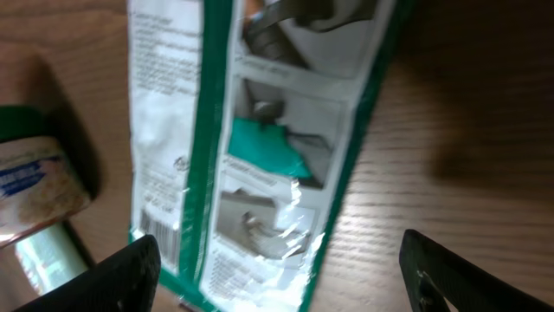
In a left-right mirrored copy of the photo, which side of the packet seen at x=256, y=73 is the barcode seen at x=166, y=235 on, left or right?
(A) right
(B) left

(A) right

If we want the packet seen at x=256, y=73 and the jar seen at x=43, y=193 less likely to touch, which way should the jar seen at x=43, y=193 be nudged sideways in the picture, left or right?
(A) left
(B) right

(A) left

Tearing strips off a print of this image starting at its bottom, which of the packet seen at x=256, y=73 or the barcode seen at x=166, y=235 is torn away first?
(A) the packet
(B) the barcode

(B) the barcode

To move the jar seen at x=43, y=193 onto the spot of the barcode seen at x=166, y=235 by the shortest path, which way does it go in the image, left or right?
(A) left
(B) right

(B) right

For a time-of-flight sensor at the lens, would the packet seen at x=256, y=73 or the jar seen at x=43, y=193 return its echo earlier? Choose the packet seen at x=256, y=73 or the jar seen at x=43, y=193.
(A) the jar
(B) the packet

(B) the packet

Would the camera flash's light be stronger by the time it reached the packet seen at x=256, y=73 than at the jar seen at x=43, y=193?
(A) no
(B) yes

(B) yes

